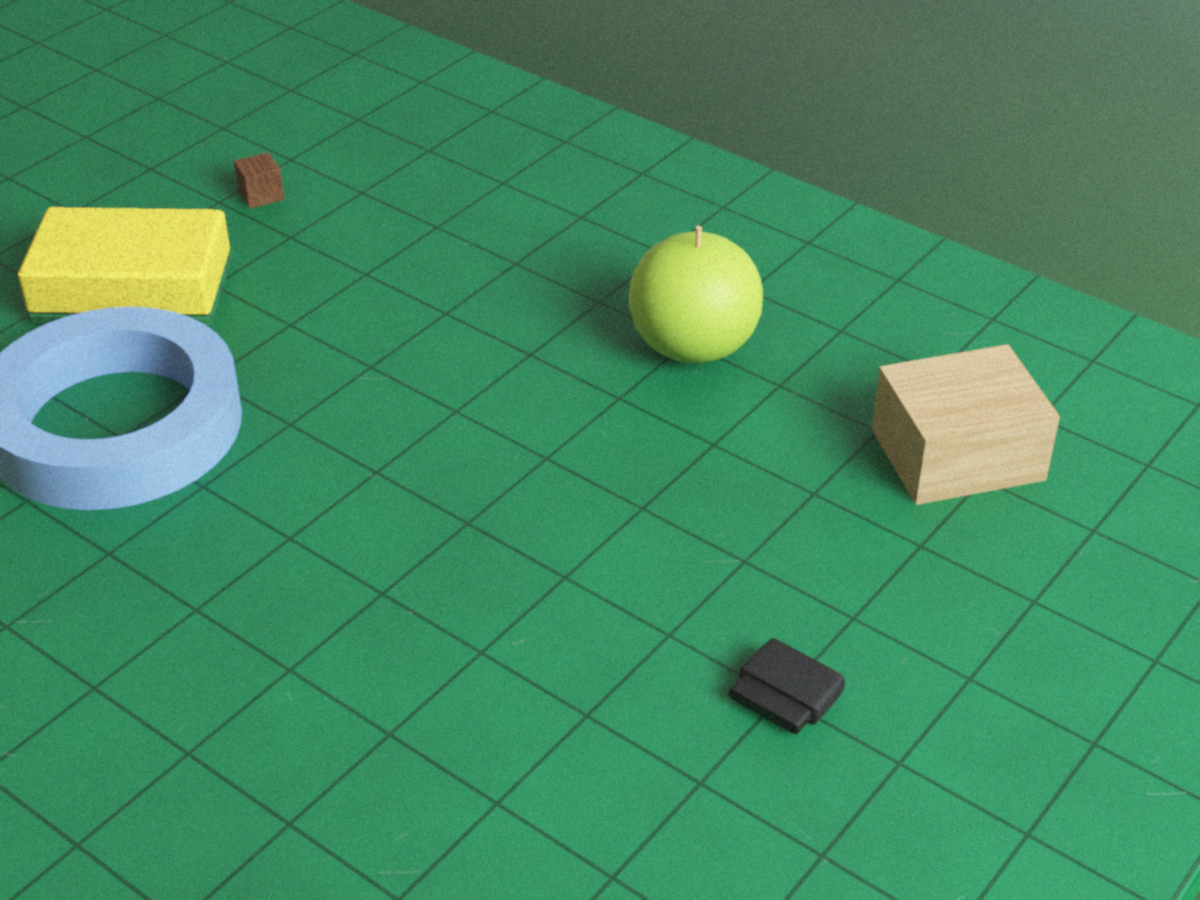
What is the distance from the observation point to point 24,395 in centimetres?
80.8

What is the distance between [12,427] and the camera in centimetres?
77.8

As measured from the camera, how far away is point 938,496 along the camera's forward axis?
0.778 m

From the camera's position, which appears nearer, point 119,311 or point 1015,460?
point 1015,460

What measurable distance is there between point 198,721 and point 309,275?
285 mm

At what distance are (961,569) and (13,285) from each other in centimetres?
47.4

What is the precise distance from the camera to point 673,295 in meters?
0.813

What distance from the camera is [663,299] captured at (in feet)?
2.676

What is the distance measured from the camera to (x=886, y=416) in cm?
79.3

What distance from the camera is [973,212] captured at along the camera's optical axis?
1.121 metres

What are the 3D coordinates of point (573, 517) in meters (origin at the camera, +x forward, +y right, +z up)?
(0.771, -0.011, -0.028)

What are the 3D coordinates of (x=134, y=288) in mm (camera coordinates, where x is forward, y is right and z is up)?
(856, -216, 75)

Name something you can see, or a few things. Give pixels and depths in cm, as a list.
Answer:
- plug (787,686): 68.6 cm

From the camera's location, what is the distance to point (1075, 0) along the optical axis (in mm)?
1002

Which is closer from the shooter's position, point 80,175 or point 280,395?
point 280,395

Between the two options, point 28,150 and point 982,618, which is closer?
point 982,618

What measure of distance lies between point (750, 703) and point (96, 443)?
29.6cm

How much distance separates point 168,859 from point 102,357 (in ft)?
0.921
